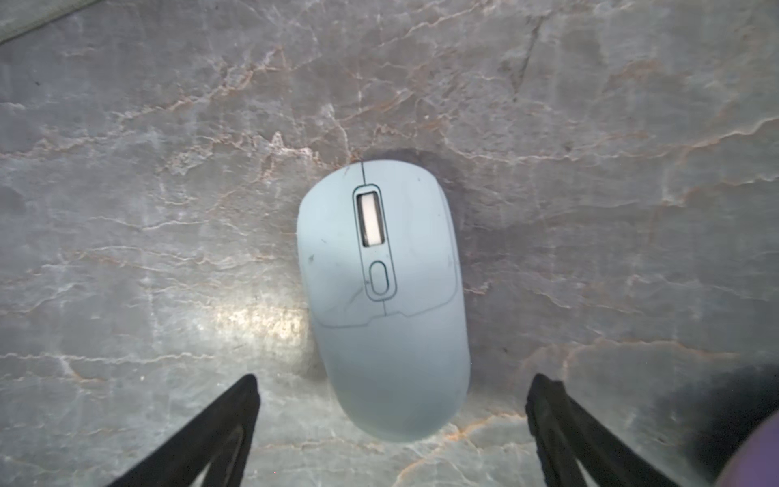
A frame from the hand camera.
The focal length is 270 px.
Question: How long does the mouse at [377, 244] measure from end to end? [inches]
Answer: That's around 3.7 inches.

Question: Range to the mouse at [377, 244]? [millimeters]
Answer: About 91 millimeters.

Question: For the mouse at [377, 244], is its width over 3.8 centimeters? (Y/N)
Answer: Y

